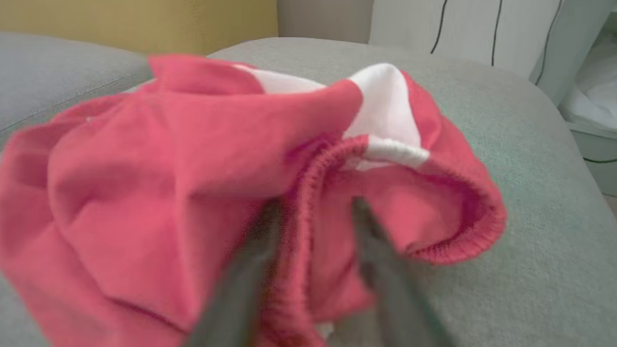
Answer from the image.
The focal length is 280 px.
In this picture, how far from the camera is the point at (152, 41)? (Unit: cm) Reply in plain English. Roughly 54.4 centimetres.
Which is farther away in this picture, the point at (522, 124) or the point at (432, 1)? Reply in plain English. The point at (432, 1) sits farther back.
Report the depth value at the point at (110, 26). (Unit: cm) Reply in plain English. About 56.1 centimetres.
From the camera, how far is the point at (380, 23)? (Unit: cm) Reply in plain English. Close to 88.6 centimetres.
